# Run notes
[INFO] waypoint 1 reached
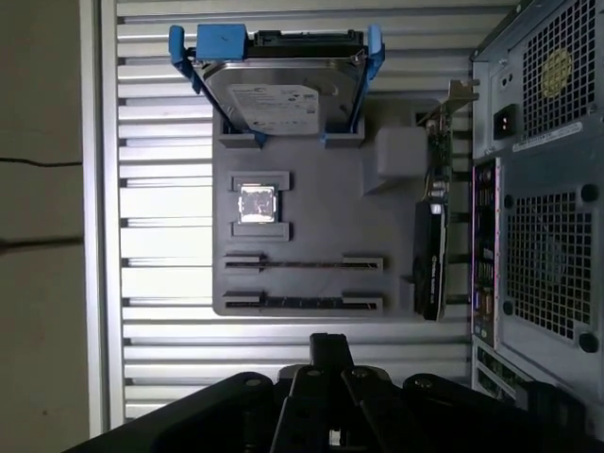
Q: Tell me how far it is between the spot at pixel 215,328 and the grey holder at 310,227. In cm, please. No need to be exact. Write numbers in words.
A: Fourteen centimetres.
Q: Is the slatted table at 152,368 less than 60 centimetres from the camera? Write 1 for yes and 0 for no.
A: 1
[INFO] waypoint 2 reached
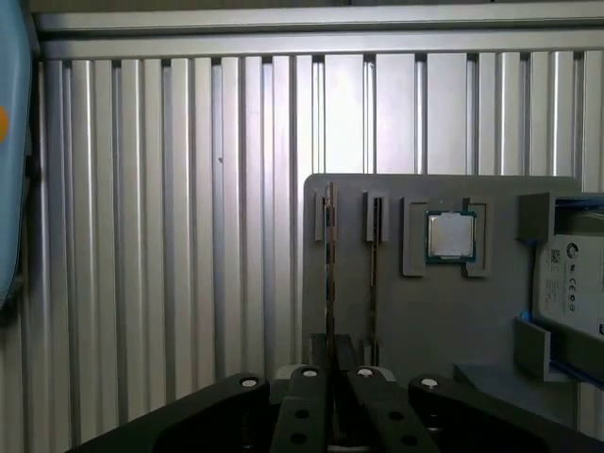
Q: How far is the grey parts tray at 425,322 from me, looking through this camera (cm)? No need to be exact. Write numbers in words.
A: Twenty-eight centimetres.
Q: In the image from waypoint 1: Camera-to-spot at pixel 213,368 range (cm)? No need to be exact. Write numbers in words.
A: Thirty-seven centimetres.
